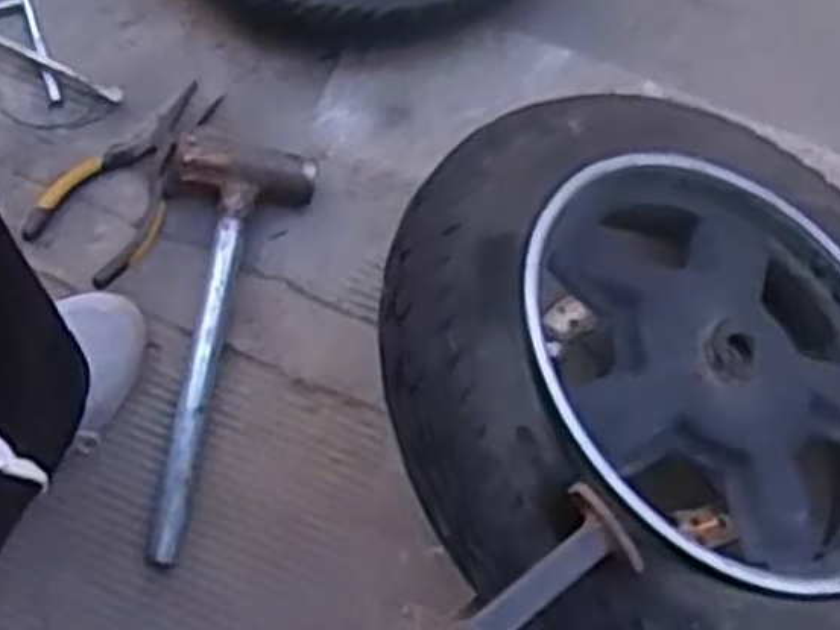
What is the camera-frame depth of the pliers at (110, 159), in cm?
83.3
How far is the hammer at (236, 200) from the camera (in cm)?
78.6
